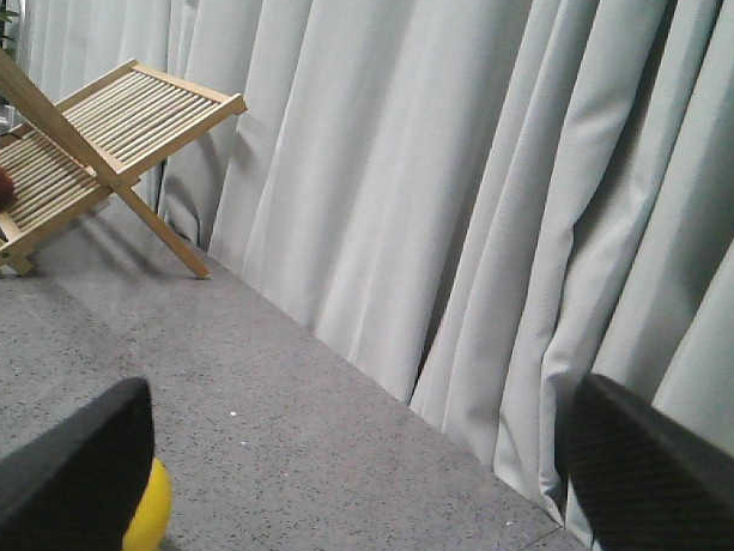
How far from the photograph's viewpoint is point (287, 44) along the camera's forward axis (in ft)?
2.69

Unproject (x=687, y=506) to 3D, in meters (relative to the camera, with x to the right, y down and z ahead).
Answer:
(0.040, 0.029, 0.075)

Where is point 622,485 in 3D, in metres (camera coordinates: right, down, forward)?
(0.038, 0.031, 0.088)

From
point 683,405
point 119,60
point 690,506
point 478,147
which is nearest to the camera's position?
point 690,506

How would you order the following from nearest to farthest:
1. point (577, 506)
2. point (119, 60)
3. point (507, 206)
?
point (577, 506)
point (507, 206)
point (119, 60)

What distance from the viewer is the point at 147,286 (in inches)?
31.42

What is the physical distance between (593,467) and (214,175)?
3.018ft

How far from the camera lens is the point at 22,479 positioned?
0.08m

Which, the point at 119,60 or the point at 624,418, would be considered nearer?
the point at 624,418

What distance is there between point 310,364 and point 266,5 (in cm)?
51.2

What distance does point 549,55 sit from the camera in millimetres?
508

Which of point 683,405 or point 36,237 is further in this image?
point 36,237

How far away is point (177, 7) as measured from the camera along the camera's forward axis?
99.5 centimetres

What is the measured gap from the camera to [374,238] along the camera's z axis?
2.401 ft

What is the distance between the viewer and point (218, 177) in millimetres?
945

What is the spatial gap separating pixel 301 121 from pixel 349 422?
401mm

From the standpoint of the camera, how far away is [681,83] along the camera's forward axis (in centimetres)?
43.5

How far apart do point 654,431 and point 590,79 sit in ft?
1.49

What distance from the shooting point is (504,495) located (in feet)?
1.81

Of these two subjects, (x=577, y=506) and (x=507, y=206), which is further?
(x=507, y=206)

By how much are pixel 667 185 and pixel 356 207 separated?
0.41 metres

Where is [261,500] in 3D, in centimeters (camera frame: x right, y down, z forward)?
(-8.2, 17.4, 46.4)

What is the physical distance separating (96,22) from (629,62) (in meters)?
1.16
